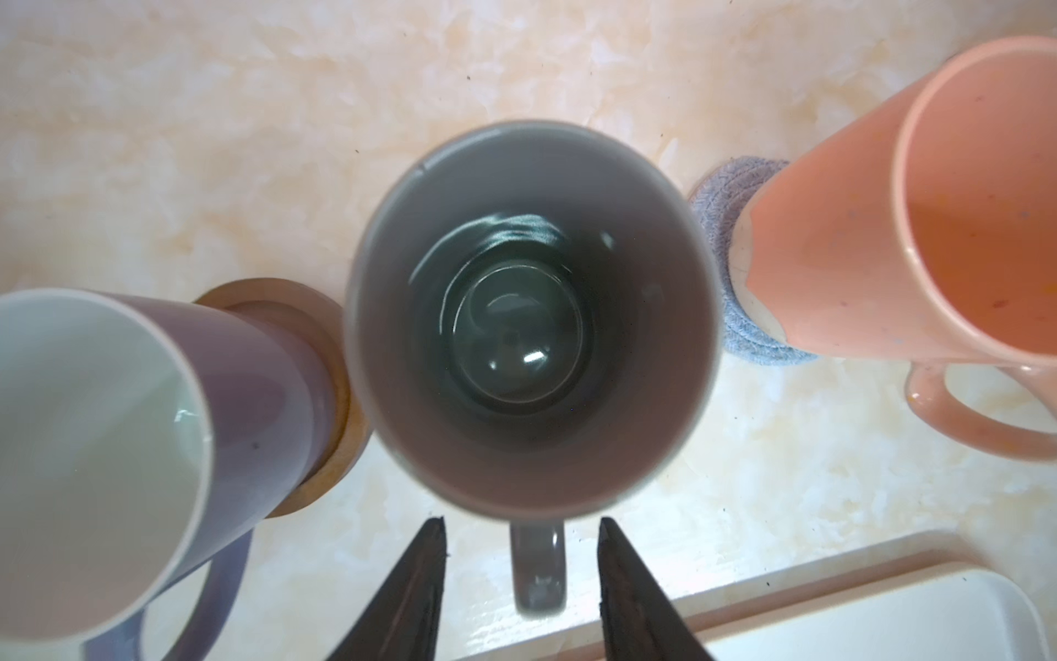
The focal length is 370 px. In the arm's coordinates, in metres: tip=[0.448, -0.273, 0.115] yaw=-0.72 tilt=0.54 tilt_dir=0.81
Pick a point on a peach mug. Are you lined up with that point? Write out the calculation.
Peach mug: at (893, 246)
Going straight down, the gripper lands at: (511, 443)
Offset right in the picture ≈ 0.109 m
Offset up in the picture ≈ 0.072 m
Picture right, in the arm's axes = (cos(yaw), sin(yaw)) = (cos(-0.72), sin(-0.72)) = (0.752, -0.659)
Picture up, in the arm's axes = (-sin(yaw), cos(yaw)) = (0.659, 0.752)
Move = offset right × picture right + offset up × picture up = 0.109 × (0.752, -0.659) + 0.072 × (0.659, 0.752) = (0.129, -0.018) m
Goal = tip + move = (0.448, -0.273) + (0.129, -0.018) = (0.577, -0.291) m
Distance to move = √(0.129² + (-0.018)²) = 0.130 m
Lined up (within 0.02 m)? 0.130 ≥ 0.02, so no
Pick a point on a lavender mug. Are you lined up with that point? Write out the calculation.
Lavender mug: at (229, 391)
Going straight down, the gripper lands at: (511, 443)
Offset right in the picture ≈ -0.087 m
Offset up in the picture ≈ 0.033 m
Picture right, in the arm's axes = (cos(yaw), sin(yaw)) = (cos(-0.72), sin(-0.72)) = (0.752, -0.659)
Picture up, in the arm's axes = (-sin(yaw), cos(yaw)) = (0.659, 0.752)
Move = offset right × picture right + offset up × picture up = -0.087 × (0.752, -0.659) + 0.033 × (0.659, 0.752) = (-0.044, 0.082) m
Goal = tip + move = (0.448, -0.273) + (-0.044, 0.082) = (0.404, -0.191) m
Distance to move = √((-0.044)² + 0.082²) = 0.093 m
Lined up (within 0.02 m)? 0.093 ≥ 0.02, so no
